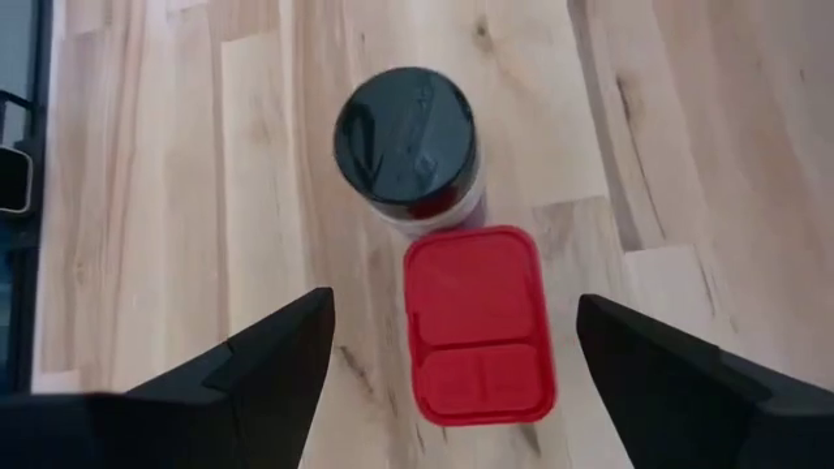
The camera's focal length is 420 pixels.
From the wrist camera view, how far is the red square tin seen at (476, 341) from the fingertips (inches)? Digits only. 1.4
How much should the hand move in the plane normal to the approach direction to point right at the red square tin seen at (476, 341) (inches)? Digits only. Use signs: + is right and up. (0.3, -1.0)
